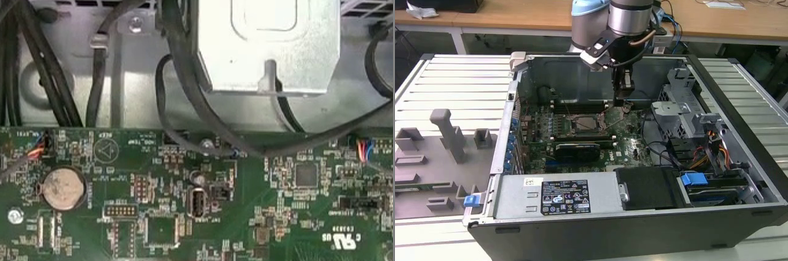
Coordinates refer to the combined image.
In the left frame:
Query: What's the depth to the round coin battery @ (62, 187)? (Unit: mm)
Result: 222 mm from the camera.
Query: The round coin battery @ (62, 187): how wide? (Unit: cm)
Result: I'd say 2.2 cm.
